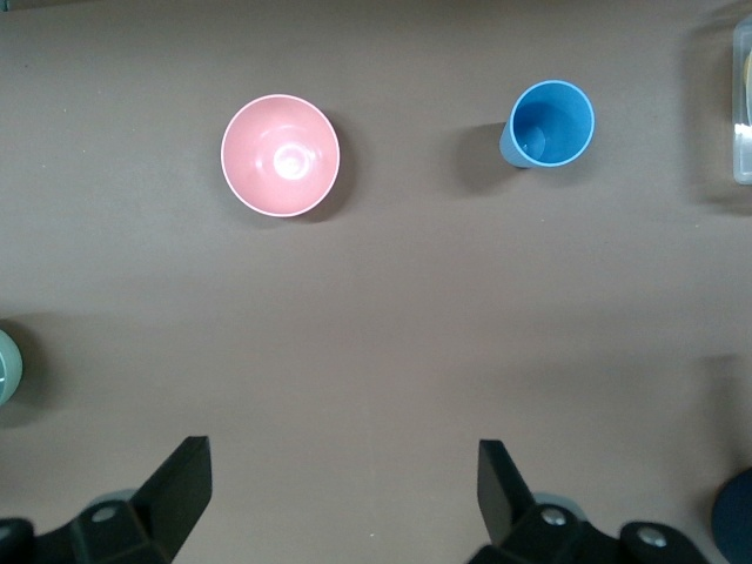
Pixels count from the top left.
Quick check: the pink bowl at 280,146 wider than 30 cm? Write 1 for yes and 0 for no.
=> 0
